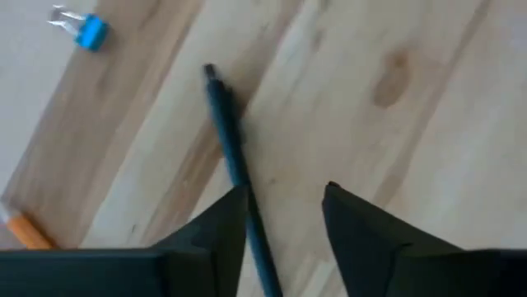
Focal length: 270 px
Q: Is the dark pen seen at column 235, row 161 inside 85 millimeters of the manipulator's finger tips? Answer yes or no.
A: yes
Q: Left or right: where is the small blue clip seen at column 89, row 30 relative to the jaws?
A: left
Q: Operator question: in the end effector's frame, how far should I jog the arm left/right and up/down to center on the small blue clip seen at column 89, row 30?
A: left 92 millimeters, up 66 millimeters
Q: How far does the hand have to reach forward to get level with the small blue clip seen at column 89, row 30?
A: 37 millimeters
